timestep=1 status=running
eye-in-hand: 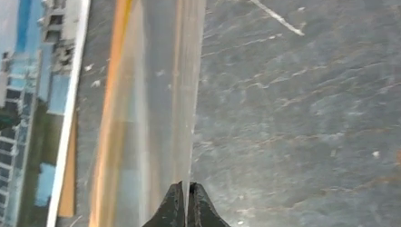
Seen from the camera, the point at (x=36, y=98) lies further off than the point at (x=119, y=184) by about 74 millimeters.
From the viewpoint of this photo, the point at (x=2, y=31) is 558 millimeters away.
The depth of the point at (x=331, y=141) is 335 millimeters.
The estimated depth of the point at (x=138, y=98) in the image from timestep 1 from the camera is 439 millimeters.
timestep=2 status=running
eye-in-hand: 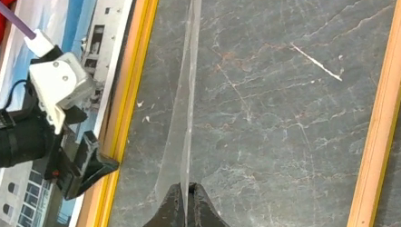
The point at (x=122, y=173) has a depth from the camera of 514 millimeters.
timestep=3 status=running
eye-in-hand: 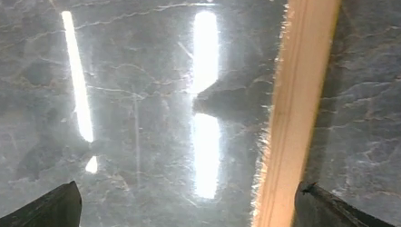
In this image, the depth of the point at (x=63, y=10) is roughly 210 millimeters.
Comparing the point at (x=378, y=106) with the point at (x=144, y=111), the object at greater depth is the point at (x=144, y=111).
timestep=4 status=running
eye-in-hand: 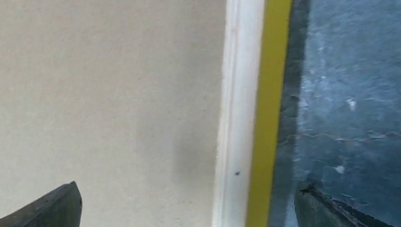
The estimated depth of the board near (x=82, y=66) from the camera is 213 millimeters.
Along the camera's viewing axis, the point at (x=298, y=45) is 146 millimeters out.
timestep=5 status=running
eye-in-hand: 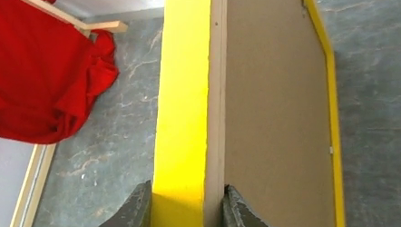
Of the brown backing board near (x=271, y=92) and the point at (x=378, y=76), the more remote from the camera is the point at (x=378, y=76).
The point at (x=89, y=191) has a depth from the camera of 715 millimeters.
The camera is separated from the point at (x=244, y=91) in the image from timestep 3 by 188 millimeters.
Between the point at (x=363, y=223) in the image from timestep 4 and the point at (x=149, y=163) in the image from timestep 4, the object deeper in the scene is the point at (x=149, y=163) in the image from timestep 4.
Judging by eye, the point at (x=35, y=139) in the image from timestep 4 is 248 millimeters from the camera.
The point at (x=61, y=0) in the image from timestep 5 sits 853 millimeters from the camera.
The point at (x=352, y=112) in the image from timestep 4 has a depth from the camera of 138 millimeters.
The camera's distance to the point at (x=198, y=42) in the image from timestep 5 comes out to 134 millimeters.
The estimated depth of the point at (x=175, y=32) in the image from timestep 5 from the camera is 139 millimeters.
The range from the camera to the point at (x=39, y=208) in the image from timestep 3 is 109 millimeters.
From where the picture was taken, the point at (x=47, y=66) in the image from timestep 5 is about 791 millimeters away.
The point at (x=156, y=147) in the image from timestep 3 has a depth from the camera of 215 millimeters.
